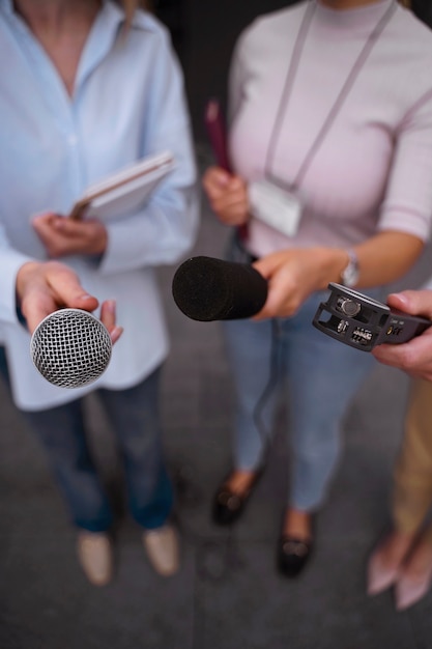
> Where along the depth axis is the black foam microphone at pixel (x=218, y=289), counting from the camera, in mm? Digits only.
643
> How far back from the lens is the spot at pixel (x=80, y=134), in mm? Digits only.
933
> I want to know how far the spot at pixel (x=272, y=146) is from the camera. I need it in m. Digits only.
0.930
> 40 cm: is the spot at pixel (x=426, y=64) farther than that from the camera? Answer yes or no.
Yes
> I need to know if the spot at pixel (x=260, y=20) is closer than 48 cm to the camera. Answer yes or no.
No
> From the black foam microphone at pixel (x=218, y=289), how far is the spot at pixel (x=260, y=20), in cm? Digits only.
41.7
